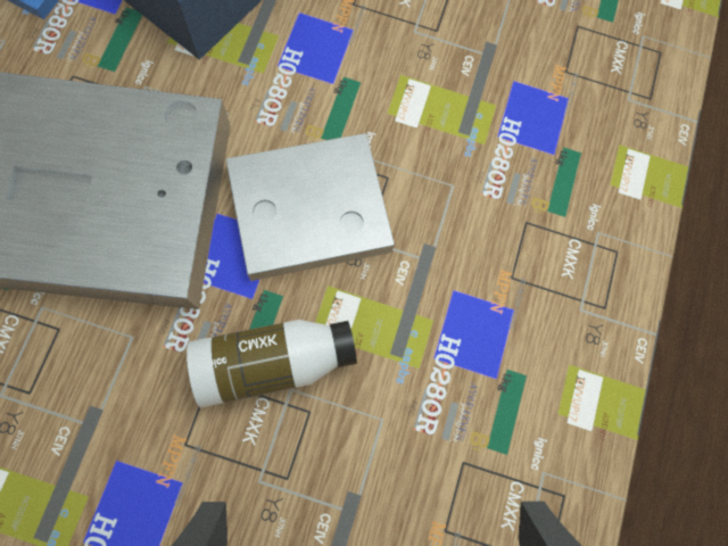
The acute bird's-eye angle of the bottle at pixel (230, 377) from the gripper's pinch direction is 12°.
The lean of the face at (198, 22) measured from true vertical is 0°.
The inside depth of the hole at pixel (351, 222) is 0.4 centimetres.
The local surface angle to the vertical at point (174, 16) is 0°.
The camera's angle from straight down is 15°.
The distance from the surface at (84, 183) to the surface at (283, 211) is 13.4 centimetres.
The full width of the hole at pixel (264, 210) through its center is 1.7 centimetres.
